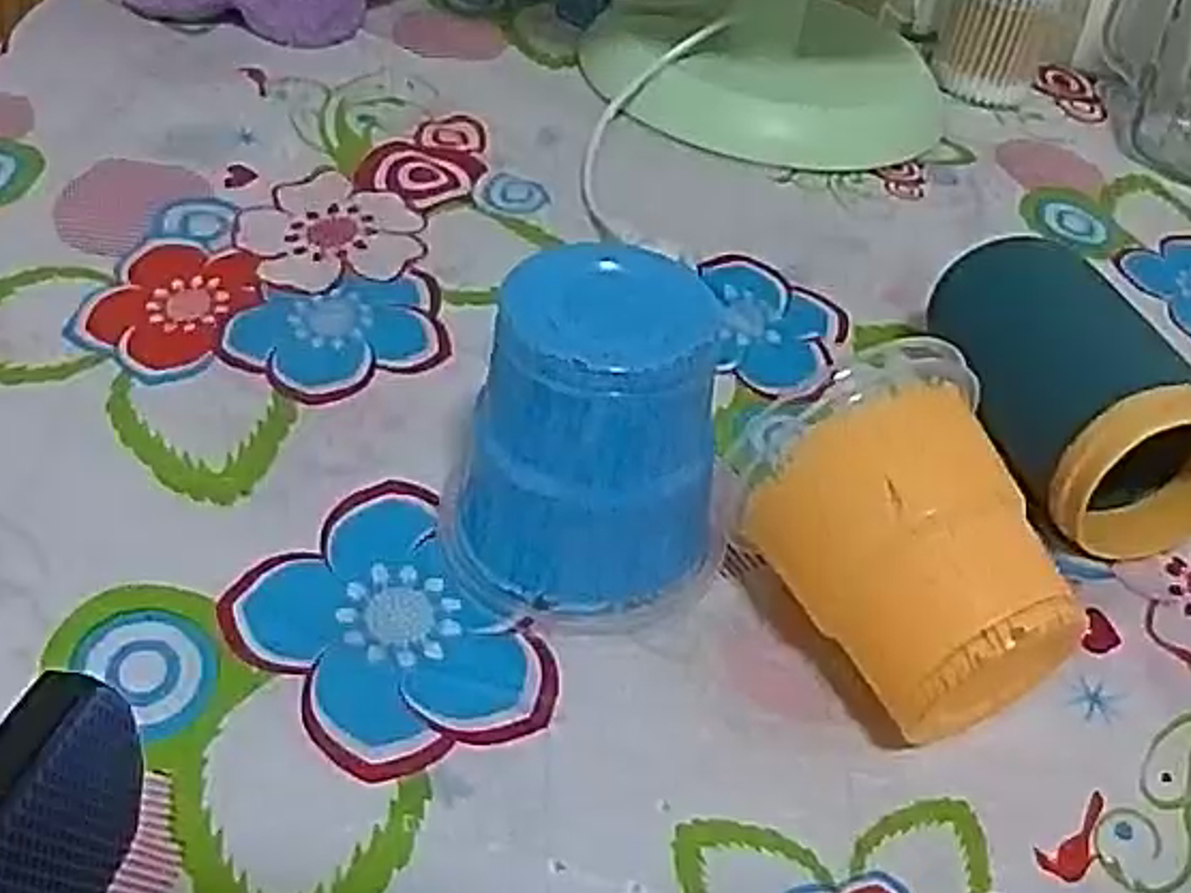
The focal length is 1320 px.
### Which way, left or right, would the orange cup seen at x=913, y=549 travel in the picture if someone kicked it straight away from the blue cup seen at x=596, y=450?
right

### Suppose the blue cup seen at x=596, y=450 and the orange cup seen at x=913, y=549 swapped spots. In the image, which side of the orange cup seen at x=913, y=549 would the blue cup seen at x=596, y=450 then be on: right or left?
right

